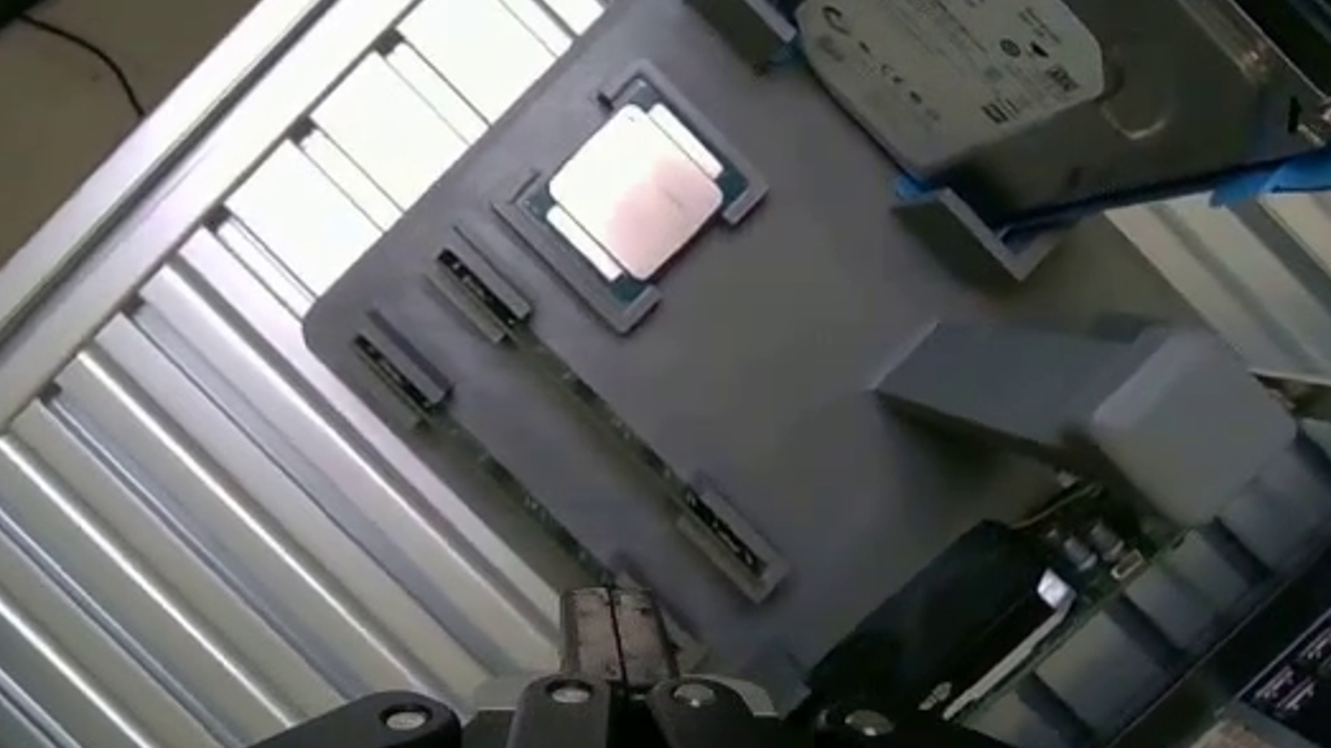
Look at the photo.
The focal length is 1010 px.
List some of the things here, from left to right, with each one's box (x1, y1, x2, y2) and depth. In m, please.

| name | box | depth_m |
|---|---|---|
| CPU processor | [547, 104, 723, 282] | 0.300 |
| gray plastic block | [878, 315, 1295, 524] | 0.178 |
| gray plastic block | [893, 188, 1061, 287] | 0.286 |

